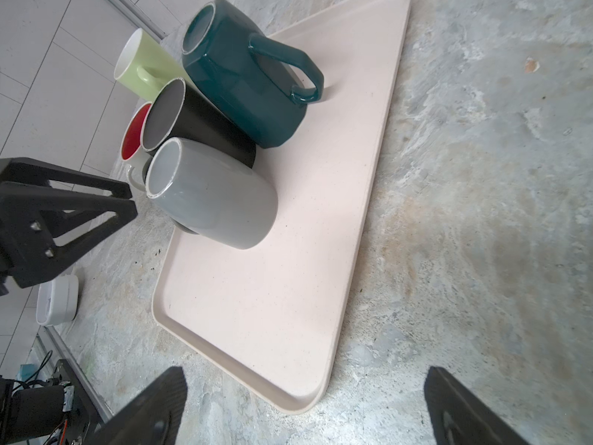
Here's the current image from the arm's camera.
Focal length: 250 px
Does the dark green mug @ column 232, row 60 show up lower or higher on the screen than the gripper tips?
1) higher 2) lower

1

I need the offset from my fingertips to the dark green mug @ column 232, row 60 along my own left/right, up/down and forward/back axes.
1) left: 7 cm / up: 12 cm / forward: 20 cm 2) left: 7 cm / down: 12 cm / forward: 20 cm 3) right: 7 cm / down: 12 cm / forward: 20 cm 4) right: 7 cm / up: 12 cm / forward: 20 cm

1

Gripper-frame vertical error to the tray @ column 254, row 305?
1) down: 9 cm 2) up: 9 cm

1

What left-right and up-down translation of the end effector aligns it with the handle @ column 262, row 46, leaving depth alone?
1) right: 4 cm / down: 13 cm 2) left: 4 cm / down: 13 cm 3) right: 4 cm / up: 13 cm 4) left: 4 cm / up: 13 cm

4

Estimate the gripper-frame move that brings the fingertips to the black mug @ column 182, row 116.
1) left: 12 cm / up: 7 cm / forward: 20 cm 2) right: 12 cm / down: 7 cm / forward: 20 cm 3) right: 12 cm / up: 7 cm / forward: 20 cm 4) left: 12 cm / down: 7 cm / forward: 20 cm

1

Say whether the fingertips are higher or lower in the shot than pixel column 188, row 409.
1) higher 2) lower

1

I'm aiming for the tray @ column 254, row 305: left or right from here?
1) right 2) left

2

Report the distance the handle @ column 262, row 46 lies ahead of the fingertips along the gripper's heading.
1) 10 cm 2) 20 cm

2

